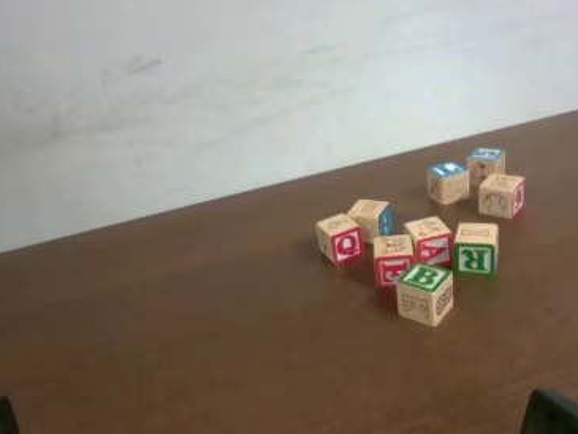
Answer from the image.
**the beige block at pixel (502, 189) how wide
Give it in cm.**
About 3.7 cm.

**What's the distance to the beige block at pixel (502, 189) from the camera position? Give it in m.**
It's about 0.455 m away.

